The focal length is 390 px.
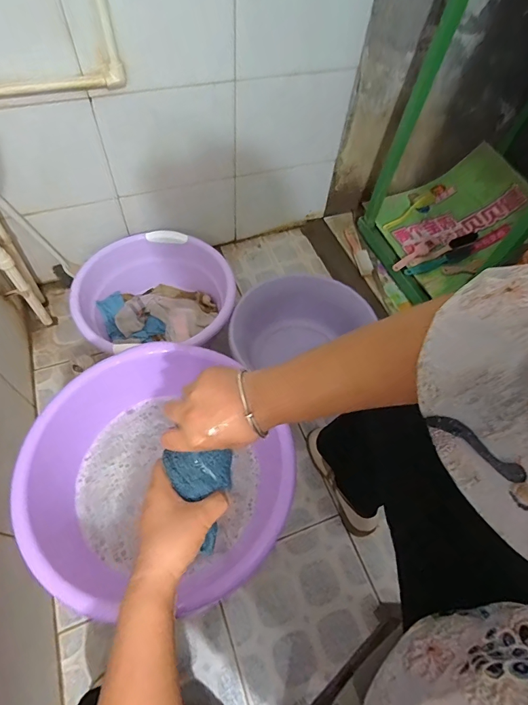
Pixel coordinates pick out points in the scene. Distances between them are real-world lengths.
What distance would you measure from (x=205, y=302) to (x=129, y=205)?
32.3 centimetres

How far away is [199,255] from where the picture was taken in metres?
1.044

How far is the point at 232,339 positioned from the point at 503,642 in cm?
74.5

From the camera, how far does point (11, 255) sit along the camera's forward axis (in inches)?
36.50

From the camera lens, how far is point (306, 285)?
38.99 inches

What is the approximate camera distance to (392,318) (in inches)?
11.34

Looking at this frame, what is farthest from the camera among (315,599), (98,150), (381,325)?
(98,150)

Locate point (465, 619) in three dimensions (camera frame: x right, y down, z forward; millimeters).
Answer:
(199, 264, 388)

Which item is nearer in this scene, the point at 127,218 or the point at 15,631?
the point at 15,631

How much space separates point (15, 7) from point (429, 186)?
45.22 inches

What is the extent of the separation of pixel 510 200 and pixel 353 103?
1.818ft

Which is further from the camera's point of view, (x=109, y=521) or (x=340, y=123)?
(x=340, y=123)

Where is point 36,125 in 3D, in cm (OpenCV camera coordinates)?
(-48.2, -48.0, 82.9)

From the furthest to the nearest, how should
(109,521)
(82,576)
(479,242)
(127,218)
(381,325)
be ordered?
(479,242) → (127,218) → (109,521) → (82,576) → (381,325)

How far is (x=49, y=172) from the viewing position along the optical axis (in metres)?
0.916

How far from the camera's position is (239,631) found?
0.743 m

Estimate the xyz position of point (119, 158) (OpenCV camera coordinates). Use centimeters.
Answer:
(-34.7, -46.6, 94.2)

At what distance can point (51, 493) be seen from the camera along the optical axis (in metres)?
0.539

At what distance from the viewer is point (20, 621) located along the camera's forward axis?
2.010ft

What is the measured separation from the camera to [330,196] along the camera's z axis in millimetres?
1269

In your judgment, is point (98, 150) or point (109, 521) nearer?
point (109, 521)

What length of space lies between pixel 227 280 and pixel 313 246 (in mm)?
437

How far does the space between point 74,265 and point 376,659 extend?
1.112 m
